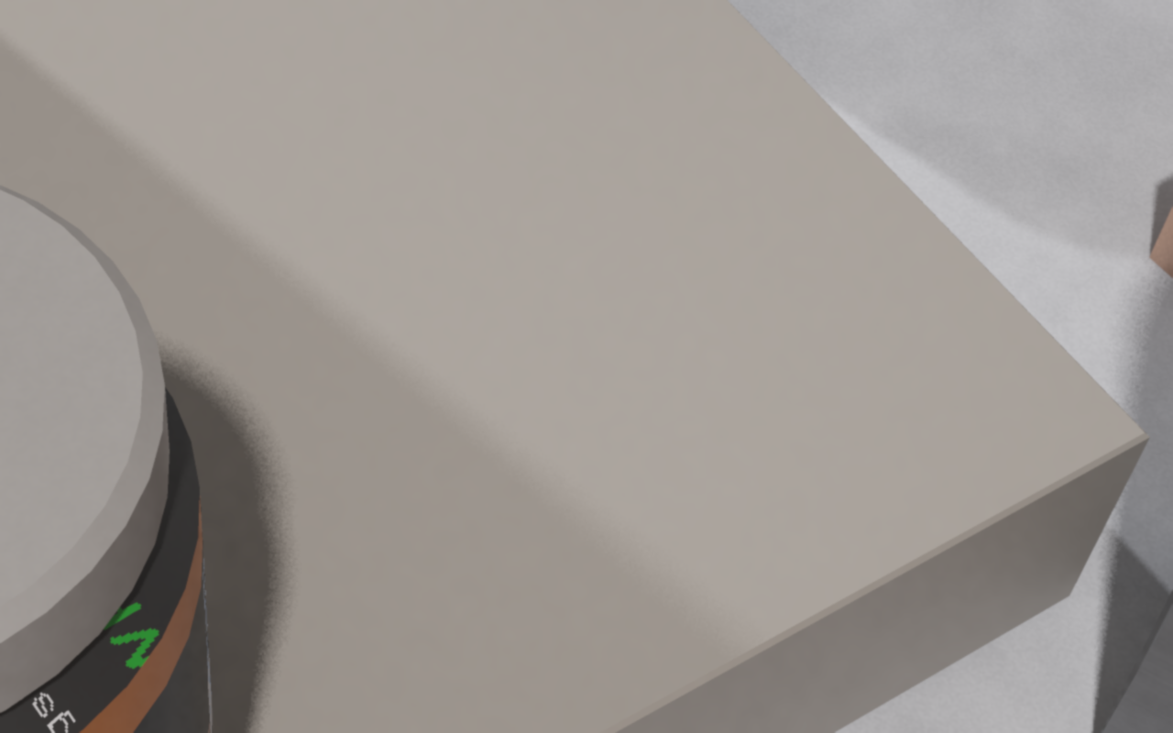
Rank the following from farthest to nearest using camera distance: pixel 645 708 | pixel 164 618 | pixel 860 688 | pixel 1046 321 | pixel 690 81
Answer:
pixel 1046 321
pixel 690 81
pixel 860 688
pixel 645 708
pixel 164 618

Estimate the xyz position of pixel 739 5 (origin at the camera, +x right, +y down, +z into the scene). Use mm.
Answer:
(33, -79, 484)

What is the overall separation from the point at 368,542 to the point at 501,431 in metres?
0.03

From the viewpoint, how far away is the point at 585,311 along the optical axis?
361 mm

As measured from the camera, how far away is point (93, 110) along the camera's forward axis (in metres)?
0.38

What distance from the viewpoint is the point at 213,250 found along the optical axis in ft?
1.18

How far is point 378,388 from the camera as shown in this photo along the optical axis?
0.35 meters

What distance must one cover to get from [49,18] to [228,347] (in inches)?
3.18

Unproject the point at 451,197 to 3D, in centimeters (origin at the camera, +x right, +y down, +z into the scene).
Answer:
(-2.3, -2.8, 37.3)

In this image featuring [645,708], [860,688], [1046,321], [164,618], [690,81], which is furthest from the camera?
[1046,321]

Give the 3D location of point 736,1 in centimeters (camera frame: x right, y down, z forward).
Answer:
(3.3, -8.0, 48.5)

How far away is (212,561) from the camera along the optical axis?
324 mm

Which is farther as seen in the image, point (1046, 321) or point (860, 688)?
point (1046, 321)

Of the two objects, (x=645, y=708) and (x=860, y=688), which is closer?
(x=645, y=708)

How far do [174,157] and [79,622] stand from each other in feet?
0.58

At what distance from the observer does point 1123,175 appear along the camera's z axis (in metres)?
0.46

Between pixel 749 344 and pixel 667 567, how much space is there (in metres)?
0.05

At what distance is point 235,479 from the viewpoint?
33.3 cm

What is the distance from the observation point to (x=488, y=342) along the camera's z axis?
35.5 cm

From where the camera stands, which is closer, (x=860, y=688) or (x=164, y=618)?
(x=164, y=618)

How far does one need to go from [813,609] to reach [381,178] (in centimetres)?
10.6

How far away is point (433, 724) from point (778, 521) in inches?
2.50

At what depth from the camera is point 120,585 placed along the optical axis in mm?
211
